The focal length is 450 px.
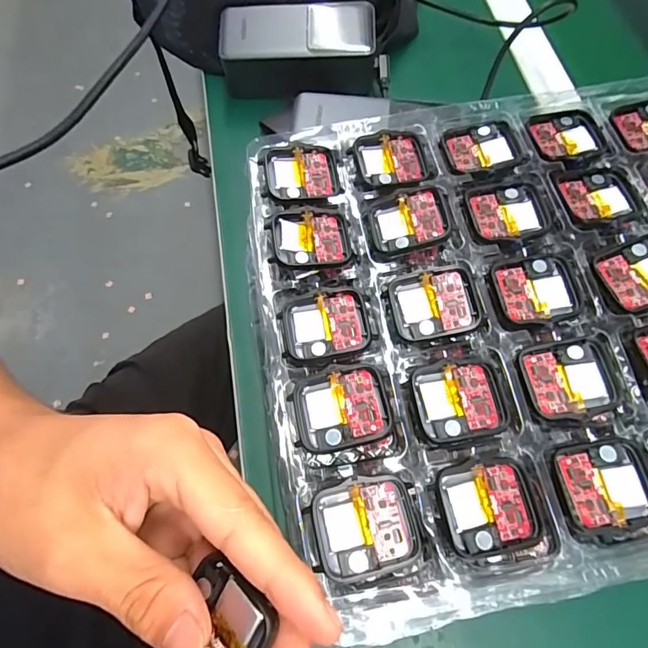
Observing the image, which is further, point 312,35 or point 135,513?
point 312,35

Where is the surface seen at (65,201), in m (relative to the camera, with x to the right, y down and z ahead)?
(-0.721, -0.342, 1.252)

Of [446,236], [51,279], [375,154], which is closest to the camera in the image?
[446,236]

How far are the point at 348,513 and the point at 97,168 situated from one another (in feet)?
4.423

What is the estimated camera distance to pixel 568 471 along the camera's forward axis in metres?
0.205

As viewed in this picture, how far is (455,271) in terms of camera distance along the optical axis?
9.25 inches

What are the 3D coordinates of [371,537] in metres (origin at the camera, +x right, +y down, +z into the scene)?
(0.021, 0.092, 0.193)

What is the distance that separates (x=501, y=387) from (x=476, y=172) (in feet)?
0.426

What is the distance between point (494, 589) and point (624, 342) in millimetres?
138

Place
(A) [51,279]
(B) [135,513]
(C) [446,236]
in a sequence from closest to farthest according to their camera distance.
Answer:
(B) [135,513] < (C) [446,236] < (A) [51,279]

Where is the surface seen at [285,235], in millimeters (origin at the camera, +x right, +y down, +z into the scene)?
(-22, -50, 254)

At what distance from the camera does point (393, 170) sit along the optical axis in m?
0.273

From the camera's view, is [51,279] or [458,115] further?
[51,279]

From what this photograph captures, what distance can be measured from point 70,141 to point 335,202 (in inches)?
52.64

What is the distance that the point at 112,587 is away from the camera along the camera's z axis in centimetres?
15.0

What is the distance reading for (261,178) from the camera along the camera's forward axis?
28.4 cm

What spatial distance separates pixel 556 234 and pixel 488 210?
0.039m

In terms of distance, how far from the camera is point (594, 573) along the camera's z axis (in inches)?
8.36

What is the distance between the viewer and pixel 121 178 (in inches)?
48.96

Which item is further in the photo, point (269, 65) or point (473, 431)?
point (269, 65)

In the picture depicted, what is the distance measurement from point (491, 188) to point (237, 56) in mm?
253

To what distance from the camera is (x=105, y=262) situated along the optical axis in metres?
1.205

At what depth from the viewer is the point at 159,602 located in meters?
0.149
